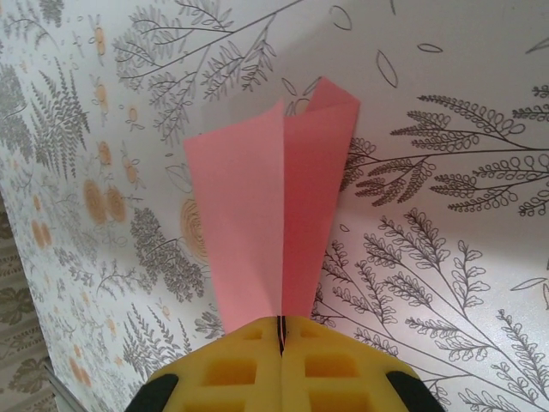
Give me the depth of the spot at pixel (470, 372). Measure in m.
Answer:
0.114
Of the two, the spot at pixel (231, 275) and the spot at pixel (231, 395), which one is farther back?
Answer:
spot at pixel (231, 275)
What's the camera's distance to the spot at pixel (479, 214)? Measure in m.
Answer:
0.100
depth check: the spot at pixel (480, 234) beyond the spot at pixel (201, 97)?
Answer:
No.
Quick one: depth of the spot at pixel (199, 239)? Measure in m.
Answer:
0.198
